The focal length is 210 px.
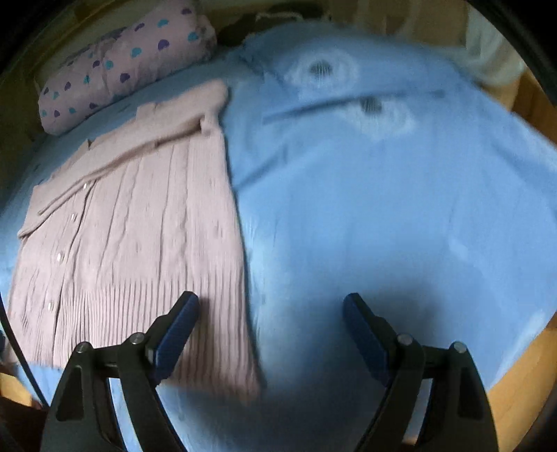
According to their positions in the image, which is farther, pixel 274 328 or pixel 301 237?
pixel 301 237

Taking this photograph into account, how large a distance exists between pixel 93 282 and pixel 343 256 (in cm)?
21.8

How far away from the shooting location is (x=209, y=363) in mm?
113

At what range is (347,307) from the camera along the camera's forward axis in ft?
0.362

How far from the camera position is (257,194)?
183 millimetres

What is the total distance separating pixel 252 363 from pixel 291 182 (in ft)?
0.485

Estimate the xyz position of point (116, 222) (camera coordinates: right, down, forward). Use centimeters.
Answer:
(-16.2, -1.7, 18.4)

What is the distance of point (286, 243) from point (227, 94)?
0.950 ft

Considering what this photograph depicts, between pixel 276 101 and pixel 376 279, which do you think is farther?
pixel 276 101

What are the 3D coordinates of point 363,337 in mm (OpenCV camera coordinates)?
(43, 46, 85)

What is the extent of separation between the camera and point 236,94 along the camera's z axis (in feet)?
1.036

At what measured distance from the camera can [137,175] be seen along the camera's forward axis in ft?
0.716

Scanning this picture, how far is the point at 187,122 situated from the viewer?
0.260m

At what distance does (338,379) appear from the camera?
101 mm

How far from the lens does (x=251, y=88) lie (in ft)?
1.051

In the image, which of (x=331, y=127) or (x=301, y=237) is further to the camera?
(x=331, y=127)

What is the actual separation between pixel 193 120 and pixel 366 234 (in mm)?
270

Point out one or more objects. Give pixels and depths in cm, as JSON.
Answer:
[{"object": "blue dandelion-print pillow", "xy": [320, 70], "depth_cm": 23.9}, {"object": "sheet", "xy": [383, 209], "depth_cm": 15.9}, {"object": "cardigan", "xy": [139, 226], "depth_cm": 17.6}]
